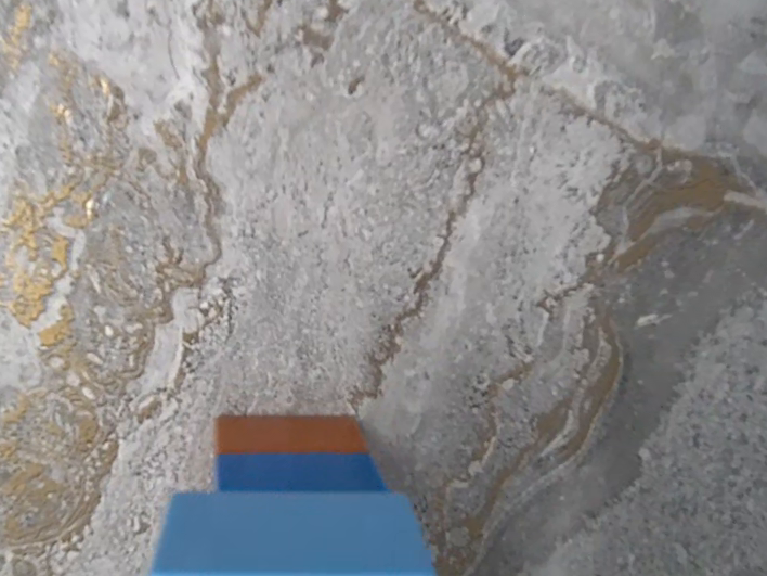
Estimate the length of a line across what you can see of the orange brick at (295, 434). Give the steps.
Physical size ~ 3.1 cm
Edges: (216, 434), (362, 434)
Size in pixels = 362 - 216 = 146 px
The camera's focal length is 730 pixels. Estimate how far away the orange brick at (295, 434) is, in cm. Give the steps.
Depth = focal length * physical size / size in pixels = 730 * 3.1 / 146 = 15.5 cm
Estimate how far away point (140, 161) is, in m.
0.146
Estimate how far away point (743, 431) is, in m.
0.178
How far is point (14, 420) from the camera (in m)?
0.158
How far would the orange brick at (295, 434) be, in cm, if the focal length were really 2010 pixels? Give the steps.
Depth = focal length * physical size / size in pixels = 2010 * 3.1 / 146 = 42.7 cm
